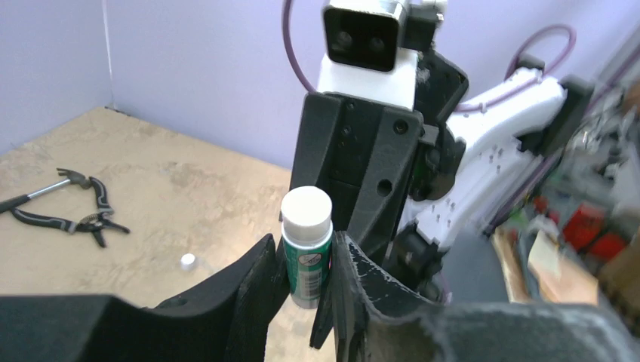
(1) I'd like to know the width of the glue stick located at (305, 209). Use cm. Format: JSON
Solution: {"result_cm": 1.7}
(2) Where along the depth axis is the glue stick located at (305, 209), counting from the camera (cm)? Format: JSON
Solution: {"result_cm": 11.6}
